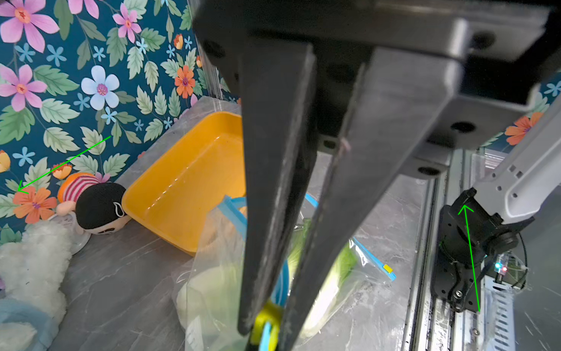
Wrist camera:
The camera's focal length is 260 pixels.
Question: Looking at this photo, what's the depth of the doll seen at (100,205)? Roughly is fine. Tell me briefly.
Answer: Roughly 48 centimetres.

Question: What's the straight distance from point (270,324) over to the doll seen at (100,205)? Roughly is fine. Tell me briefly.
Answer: Straight line: 53 centimetres.

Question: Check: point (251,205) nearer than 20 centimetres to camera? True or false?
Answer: true

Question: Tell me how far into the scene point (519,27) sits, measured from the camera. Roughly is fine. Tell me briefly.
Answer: I'd say 6 centimetres.

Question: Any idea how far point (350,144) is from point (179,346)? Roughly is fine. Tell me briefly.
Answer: Somewhere around 46 centimetres.

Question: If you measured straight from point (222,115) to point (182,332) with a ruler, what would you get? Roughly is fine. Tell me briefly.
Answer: My estimate is 49 centimetres.

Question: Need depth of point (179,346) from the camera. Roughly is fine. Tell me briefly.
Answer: It's 39 centimetres away.

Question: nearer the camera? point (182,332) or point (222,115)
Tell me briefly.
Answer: Point (182,332), it seems.

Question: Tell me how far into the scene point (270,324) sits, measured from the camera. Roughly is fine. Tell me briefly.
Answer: The depth is 8 centimetres.

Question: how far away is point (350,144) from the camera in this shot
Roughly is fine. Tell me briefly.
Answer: It's 7 centimetres away.

